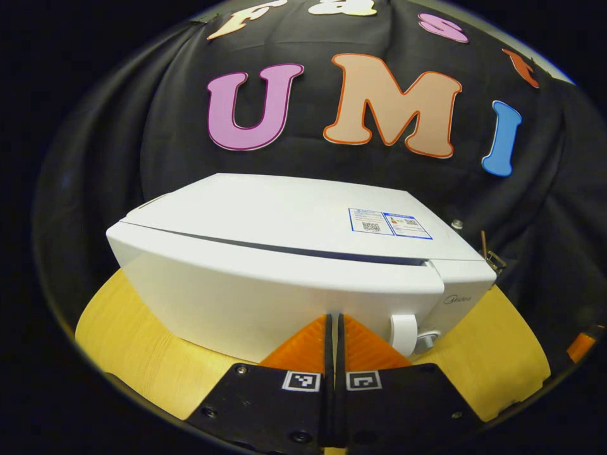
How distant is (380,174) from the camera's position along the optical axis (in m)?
0.29

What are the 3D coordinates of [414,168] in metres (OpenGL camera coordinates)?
(0.169, 0.107, -0.268)

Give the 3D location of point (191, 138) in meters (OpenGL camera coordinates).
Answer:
(-0.223, 0.191, -0.313)

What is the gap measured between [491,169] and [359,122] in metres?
0.26

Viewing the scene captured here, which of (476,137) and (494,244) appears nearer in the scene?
(476,137)

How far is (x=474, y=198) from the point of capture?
0.27 meters

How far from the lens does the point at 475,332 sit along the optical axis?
149mm

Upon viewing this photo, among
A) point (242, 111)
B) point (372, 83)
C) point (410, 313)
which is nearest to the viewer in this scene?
point (410, 313)

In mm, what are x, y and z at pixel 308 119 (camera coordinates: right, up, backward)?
(1, 182, -260)

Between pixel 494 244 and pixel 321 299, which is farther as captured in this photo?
pixel 494 244

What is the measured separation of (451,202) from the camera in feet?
0.94

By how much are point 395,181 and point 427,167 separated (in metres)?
0.06

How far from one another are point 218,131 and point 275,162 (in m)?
0.13

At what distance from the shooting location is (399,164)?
27.1 centimetres

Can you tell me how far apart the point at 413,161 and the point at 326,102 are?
0.17 metres

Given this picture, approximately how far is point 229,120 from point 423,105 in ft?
1.01

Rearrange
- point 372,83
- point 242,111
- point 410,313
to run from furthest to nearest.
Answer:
point 242,111
point 372,83
point 410,313

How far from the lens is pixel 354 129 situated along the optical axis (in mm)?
255

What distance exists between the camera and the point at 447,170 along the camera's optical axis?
258 mm

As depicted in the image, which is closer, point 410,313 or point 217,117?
point 410,313

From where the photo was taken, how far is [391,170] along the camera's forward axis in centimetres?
27.9

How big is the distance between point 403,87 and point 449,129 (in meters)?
0.10

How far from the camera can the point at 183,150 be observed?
1.071 ft
